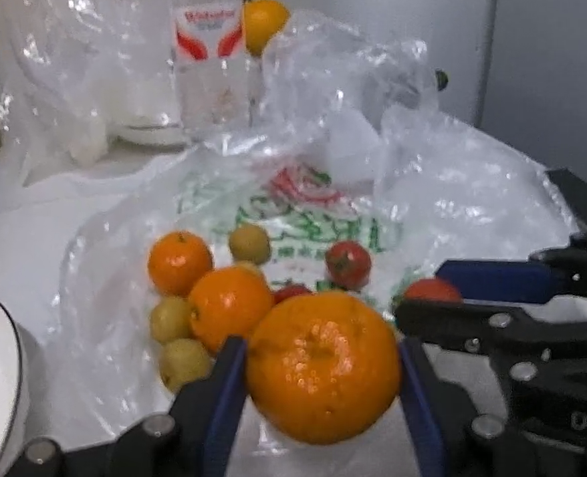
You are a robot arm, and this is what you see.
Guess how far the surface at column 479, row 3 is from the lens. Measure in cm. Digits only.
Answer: 73.8
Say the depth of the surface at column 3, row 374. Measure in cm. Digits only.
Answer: 16.8
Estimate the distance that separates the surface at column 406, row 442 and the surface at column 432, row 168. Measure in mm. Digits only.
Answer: 213
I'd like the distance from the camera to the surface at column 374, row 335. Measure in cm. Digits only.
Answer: 10.6
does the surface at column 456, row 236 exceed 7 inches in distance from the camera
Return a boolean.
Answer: true
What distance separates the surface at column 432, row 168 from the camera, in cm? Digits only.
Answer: 30.4
